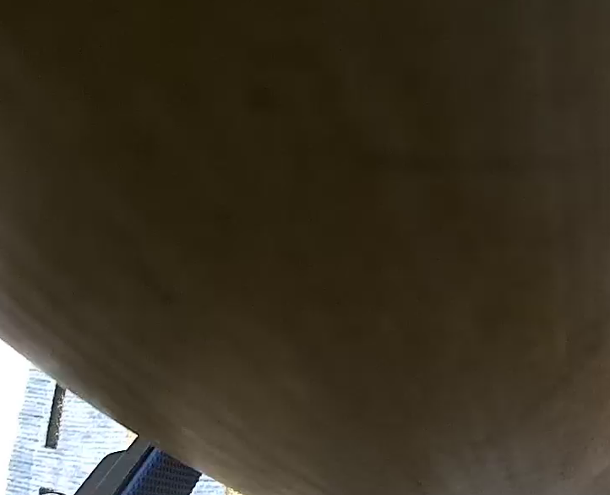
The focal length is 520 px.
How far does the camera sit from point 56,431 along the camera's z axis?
0.520ft

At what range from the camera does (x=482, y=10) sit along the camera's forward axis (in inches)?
1.26

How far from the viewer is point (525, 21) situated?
32mm

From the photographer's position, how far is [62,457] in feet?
0.495

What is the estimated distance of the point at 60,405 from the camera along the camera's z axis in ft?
0.541

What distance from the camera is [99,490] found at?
0.088 meters

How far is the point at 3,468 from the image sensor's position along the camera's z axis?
157mm

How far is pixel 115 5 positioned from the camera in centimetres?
3.5
